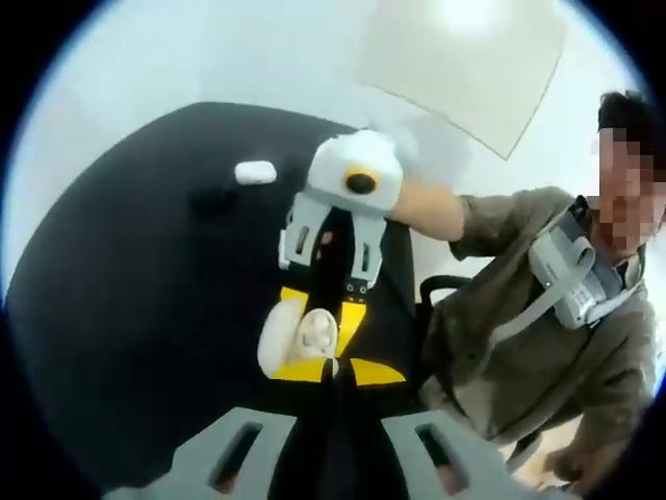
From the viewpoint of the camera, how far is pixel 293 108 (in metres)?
0.545

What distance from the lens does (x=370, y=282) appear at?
0.186m

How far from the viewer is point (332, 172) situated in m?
0.153

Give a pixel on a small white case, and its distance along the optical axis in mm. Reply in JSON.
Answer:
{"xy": [254, 171], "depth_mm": 267}

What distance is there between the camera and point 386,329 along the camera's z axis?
0.198 m

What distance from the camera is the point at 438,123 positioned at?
525 millimetres

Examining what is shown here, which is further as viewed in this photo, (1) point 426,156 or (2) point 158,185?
(1) point 426,156

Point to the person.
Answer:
(541, 344)

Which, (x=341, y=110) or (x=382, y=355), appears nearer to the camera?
(x=382, y=355)

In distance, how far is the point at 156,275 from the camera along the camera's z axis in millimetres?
156

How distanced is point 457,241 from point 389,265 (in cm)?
21.8

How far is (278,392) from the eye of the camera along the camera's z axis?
0.228 feet

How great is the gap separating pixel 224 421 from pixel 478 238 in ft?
1.417

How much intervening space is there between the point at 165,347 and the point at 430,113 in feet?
2.438

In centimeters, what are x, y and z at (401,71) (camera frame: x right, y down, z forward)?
(16.7, -50.4, 42.5)

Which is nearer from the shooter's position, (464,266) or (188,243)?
(188,243)

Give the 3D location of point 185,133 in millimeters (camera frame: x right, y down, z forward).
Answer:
(-327, -260, 328)

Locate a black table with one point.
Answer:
(125, 271)

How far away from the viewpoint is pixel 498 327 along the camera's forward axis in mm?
269

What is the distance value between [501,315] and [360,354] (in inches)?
10.31

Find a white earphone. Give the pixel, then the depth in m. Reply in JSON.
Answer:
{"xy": [317, 335], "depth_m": 0.143}
